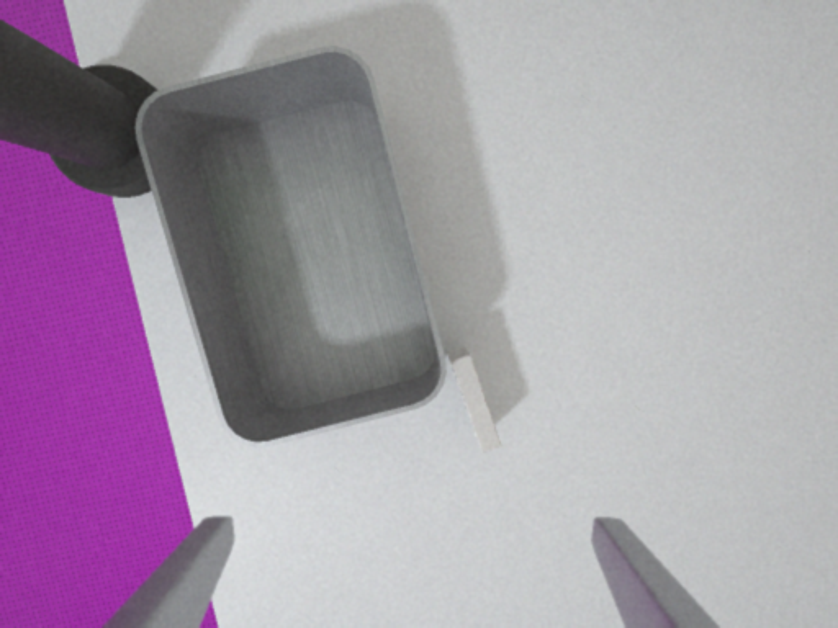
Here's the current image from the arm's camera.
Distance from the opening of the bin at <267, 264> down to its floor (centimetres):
7
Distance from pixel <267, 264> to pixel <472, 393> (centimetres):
18
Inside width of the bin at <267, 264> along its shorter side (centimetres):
14
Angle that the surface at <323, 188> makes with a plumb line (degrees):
90
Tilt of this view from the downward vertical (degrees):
4
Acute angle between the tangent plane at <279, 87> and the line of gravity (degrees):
0
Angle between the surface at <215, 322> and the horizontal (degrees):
90
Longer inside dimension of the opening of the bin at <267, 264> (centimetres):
22
